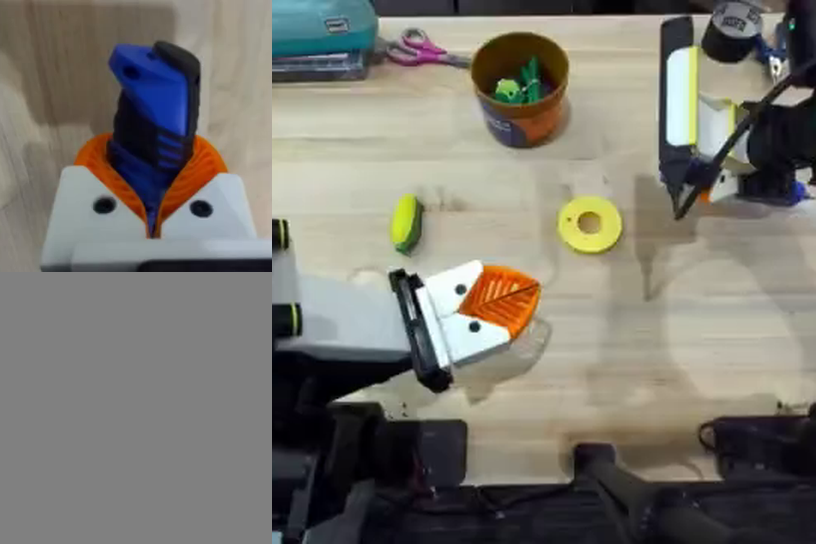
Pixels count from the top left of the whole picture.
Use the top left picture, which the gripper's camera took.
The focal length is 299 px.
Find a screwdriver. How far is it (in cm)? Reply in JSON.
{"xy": [155, 107], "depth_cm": 15.3}
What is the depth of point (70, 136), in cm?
23.4
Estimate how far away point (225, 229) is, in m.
0.12
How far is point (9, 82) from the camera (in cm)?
20.5
